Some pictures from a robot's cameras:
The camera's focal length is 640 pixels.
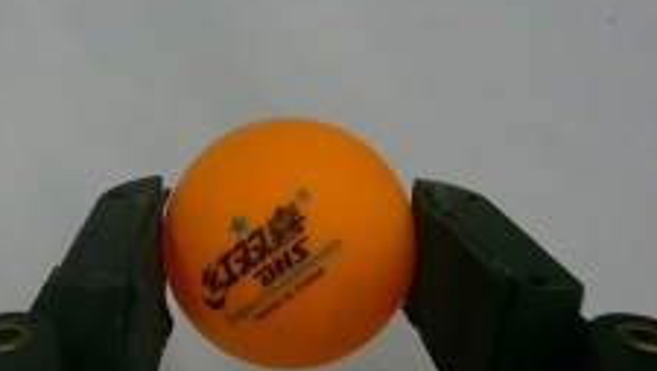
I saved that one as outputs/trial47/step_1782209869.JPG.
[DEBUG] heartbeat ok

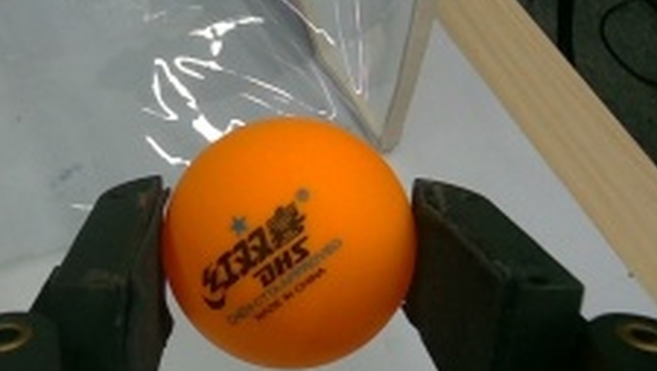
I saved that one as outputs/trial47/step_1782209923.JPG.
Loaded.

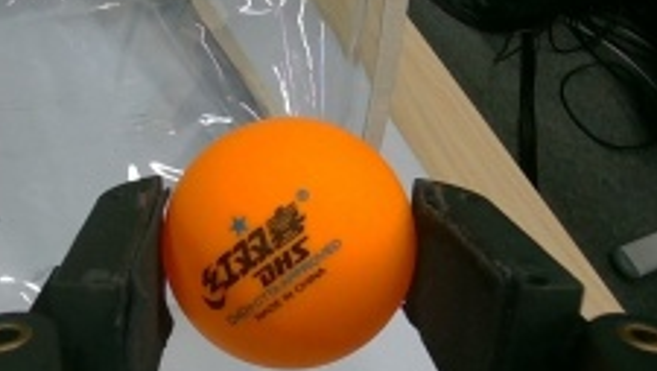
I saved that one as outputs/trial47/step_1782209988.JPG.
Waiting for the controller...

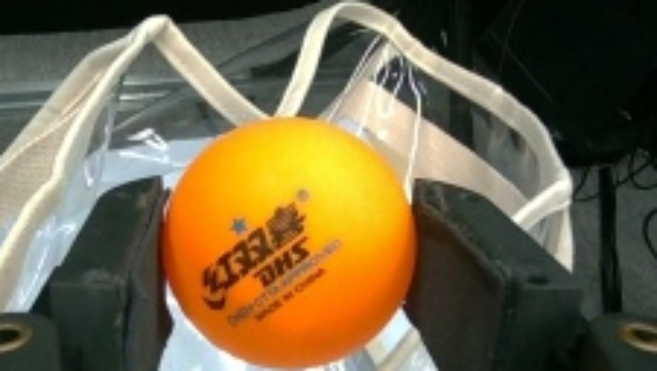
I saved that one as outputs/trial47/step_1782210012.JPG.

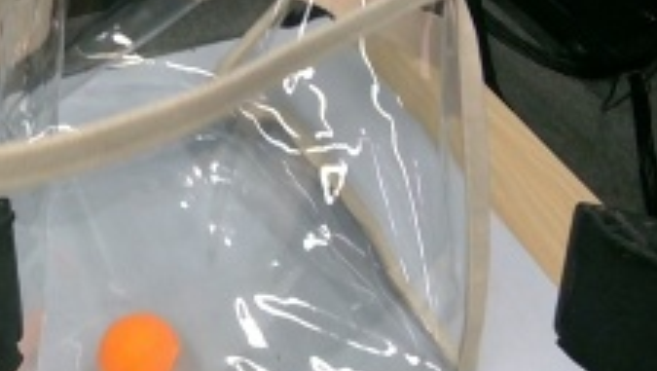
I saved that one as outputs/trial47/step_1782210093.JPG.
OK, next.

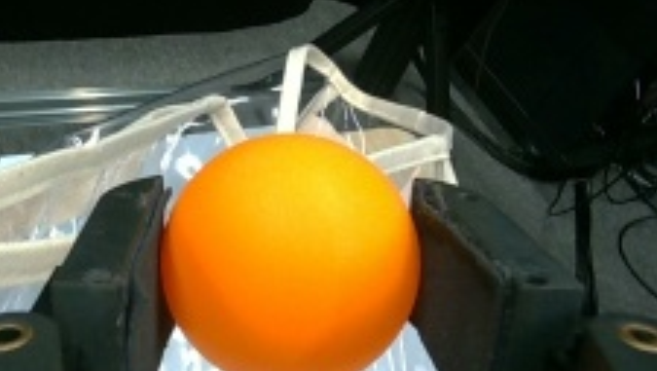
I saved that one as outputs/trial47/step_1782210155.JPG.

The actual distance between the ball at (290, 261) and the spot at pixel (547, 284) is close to 3.0cm.
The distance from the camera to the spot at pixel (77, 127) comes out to 123.0cm.
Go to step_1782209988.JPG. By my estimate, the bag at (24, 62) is 34.6cm from the camera.
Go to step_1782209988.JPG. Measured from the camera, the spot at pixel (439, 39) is 160.2cm away.
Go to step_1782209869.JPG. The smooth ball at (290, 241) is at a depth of 8.0cm.
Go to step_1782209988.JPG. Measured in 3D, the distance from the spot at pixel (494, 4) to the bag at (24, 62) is 146.3cm.
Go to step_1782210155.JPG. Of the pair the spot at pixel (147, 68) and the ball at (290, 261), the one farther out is the spot at pixel (147, 68).
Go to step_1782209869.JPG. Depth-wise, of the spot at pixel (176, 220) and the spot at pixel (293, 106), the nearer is the spot at pixel (176, 220).
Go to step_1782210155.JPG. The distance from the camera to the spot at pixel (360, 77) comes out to 158.4cm.
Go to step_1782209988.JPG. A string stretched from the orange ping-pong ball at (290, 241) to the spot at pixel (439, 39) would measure 158.4cm.
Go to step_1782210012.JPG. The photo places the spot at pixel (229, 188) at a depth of 8.7cm.
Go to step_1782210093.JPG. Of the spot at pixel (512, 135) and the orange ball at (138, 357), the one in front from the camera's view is the orange ball at (138, 357).
